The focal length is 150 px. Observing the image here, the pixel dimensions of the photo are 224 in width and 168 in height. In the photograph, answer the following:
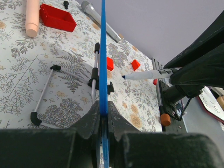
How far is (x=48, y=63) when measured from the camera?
1.153 feet

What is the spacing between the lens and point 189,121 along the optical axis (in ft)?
2.092

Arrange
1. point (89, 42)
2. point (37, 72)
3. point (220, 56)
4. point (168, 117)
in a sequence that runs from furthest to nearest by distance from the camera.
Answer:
1. point (89, 42)
2. point (168, 117)
3. point (37, 72)
4. point (220, 56)

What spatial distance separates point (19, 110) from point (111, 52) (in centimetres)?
41.6

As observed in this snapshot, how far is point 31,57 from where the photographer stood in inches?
13.04

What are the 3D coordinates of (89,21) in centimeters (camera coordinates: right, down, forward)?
(-9.8, -27.0, 64.8)

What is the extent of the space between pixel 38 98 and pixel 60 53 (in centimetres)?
16.4

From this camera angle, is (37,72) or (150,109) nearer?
(37,72)

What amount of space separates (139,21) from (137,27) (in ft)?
0.105

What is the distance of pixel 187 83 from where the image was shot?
6.63 inches

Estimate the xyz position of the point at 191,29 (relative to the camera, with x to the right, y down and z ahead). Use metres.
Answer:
(0.395, -0.272, 0.759)

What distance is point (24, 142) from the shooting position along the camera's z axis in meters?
0.031

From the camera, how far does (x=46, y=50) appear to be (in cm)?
37.2

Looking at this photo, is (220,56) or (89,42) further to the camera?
(89,42)

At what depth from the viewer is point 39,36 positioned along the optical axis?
15.41 inches

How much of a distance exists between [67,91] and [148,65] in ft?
1.697

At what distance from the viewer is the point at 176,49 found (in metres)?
0.830
